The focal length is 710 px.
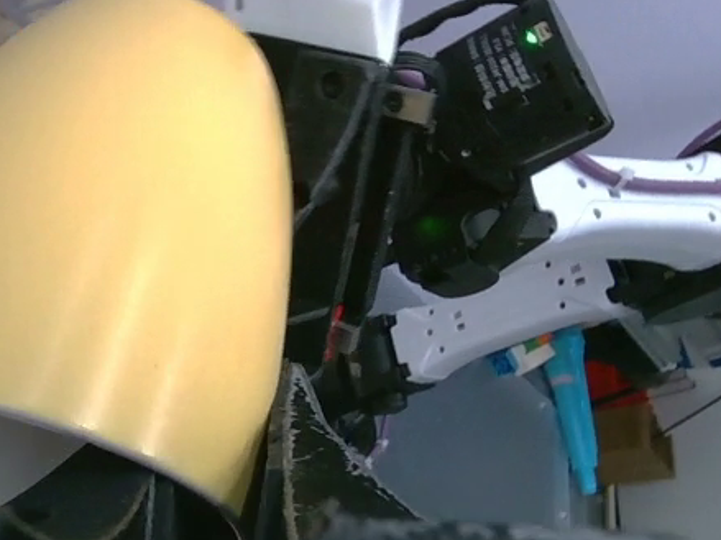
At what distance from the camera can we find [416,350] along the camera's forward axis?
647 millimetres

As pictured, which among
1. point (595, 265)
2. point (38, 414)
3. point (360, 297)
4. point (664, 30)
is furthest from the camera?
point (664, 30)

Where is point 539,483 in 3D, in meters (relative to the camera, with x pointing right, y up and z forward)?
(0.250, -0.304, 1.051)

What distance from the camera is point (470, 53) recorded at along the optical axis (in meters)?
0.270

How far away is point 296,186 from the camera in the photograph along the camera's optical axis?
0.647 feet

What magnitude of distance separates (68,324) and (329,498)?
40 mm

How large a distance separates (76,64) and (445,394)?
879mm

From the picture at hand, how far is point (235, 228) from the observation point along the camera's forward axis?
0.117m

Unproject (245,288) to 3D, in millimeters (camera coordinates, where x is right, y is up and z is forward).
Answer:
(-19, -3, 114)

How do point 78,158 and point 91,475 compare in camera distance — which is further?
point 78,158

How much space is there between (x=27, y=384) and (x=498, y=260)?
28.7 cm

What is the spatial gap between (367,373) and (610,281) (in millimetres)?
236

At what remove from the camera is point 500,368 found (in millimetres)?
1067

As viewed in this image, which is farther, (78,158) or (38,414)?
(78,158)

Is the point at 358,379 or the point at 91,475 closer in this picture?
the point at 91,475

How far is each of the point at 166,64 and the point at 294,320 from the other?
0.104 m

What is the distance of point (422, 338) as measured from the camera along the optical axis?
25.41 inches

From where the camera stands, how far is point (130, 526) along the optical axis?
66 millimetres

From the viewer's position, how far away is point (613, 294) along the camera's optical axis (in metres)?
0.547

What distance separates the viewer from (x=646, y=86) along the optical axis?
30.78 inches

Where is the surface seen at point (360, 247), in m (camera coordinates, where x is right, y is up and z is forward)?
(-0.001, 0.007, 0.229)

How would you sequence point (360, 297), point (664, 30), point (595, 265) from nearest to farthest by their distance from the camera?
1. point (360, 297)
2. point (595, 265)
3. point (664, 30)
